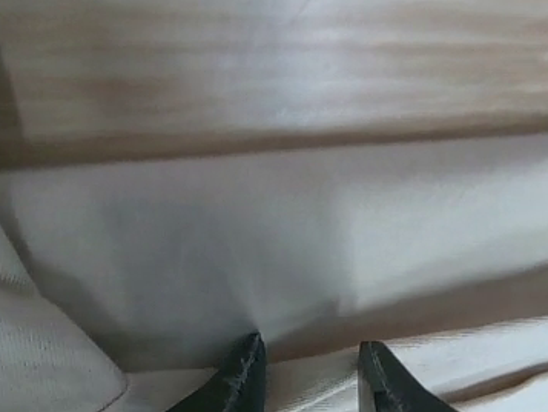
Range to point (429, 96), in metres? Approximately 0.130 m
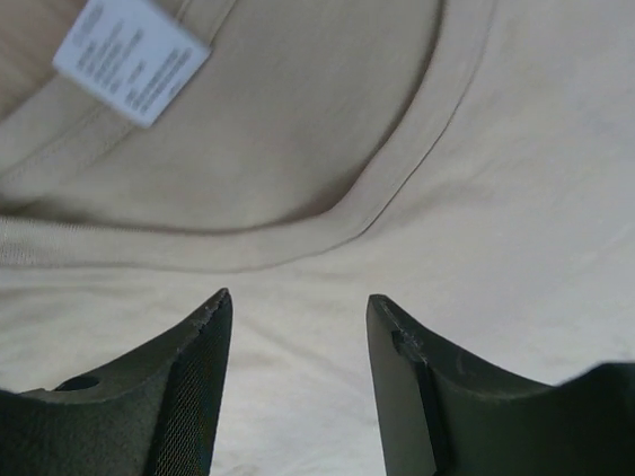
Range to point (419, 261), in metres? Approximately 0.192 m
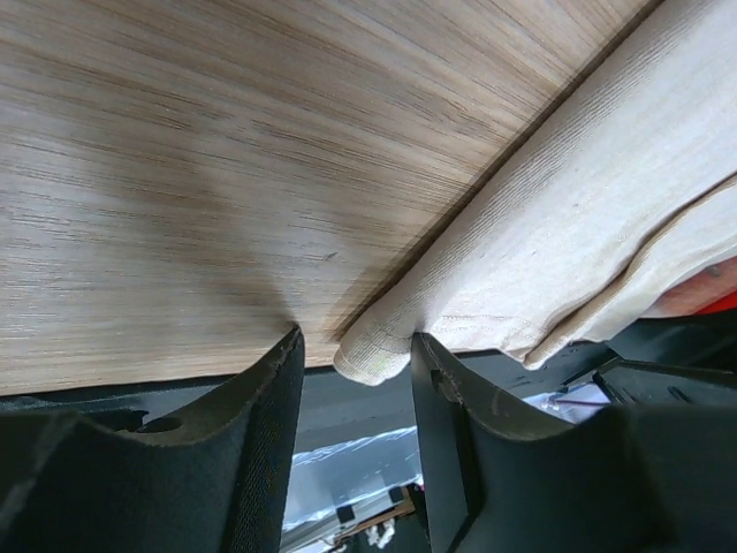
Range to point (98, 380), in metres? Approximately 0.126 m
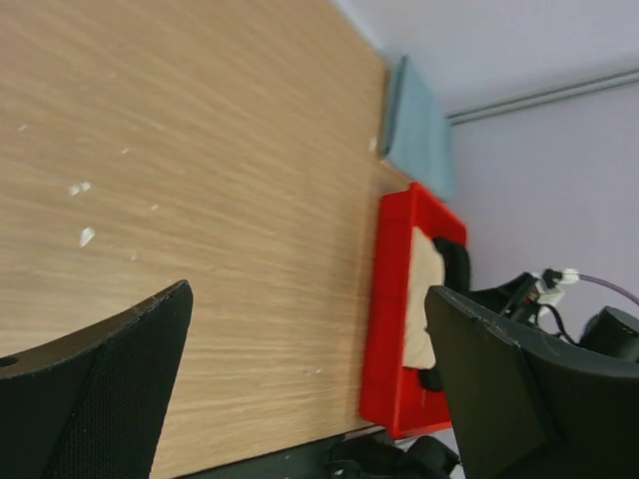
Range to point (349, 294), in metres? Approximately 0.656 m
